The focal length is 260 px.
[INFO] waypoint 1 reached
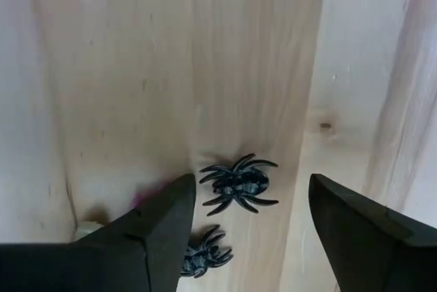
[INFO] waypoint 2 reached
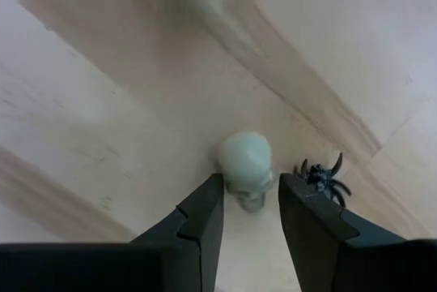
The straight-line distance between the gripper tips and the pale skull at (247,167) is one centimetre.
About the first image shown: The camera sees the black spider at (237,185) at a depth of eleven centimetres.
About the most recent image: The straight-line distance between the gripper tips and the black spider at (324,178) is three centimetres.
